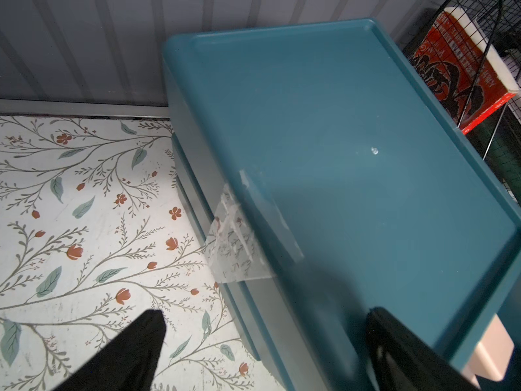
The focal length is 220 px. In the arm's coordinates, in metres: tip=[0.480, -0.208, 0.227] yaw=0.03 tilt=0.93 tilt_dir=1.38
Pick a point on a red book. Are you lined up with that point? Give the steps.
Red book: pixel (449, 53)
Going straight down, the gripper lands at: (215, 308)
Offset right in the image ≈ 0.270 m
Offset up in the image ≈ 0.293 m
Image right, in the arm's axes = (cos(yaw), sin(yaw)) = (cos(0.03), sin(0.03)) = (1.000, 0.030)
Image up, in the arm's axes = (-sin(yaw), cos(yaw)) = (-0.030, 1.000)
Move = offset right × image right + offset up × image up = 0.270 × (1.000, 0.030) + 0.293 × (-0.030, 1.000) = (0.261, 0.301) m
Target = tip + move = (0.480, -0.208) + (0.261, 0.301) = (0.741, 0.093) m
Length of the move = √(0.261² + 0.301²) = 0.398 m
Lined up (within 0.02 m)? 0.398 ≥ 0.02, so no
